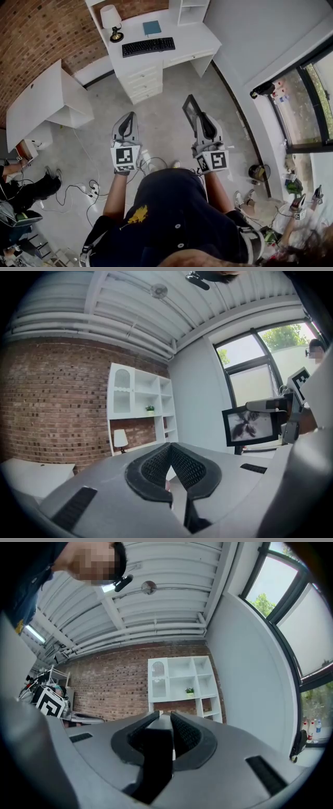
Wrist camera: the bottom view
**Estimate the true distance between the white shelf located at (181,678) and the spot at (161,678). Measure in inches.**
12.0

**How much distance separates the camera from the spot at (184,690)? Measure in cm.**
129.0

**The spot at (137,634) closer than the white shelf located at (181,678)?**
Nope.

